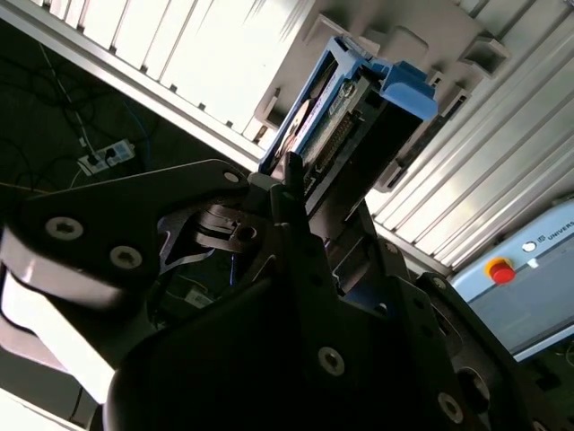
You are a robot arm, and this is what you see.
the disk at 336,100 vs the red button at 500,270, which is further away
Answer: The red button
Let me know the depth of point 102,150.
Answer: About 53.0 inches
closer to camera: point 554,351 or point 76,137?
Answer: Point 76,137
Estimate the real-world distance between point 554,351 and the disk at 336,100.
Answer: About 87.1 inches
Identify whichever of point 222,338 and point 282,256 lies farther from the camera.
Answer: Point 282,256
